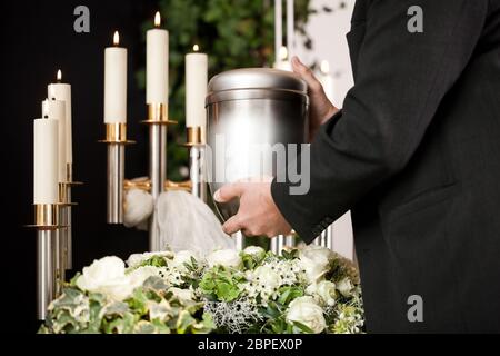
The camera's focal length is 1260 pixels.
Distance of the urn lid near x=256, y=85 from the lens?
229.7 centimetres
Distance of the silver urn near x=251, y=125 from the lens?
229.7 centimetres
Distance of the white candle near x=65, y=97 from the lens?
294.6 centimetres
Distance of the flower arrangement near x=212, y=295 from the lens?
218.6 centimetres
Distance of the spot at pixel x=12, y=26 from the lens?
379.3 centimetres
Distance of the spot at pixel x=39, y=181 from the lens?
251.8 centimetres
